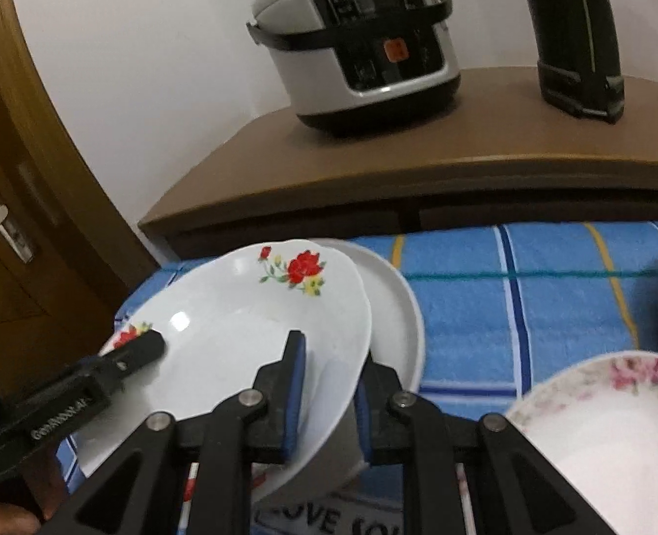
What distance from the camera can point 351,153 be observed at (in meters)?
0.273

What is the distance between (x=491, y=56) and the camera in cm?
39.8

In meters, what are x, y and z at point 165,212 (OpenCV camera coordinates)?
(-0.221, -0.074, 0.360)

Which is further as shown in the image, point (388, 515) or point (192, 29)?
point (192, 29)

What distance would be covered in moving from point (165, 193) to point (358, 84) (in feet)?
1.155

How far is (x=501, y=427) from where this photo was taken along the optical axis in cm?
6.2

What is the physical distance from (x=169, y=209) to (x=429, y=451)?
0.403 meters

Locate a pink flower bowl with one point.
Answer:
[628, 445]

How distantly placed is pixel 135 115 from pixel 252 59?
0.307 meters

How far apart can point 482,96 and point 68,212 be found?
54.8cm

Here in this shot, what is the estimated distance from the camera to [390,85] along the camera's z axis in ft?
0.785

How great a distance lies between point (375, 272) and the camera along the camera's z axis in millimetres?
207

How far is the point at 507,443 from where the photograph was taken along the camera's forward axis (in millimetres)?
56

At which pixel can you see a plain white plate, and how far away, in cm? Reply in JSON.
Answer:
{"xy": [395, 318], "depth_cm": 17.7}

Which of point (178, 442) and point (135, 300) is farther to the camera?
point (135, 300)

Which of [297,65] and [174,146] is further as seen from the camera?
[174,146]

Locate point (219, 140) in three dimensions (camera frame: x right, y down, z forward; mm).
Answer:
(-219, -253, 536)

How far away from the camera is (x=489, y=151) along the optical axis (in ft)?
0.651

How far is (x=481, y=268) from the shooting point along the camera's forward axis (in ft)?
0.593
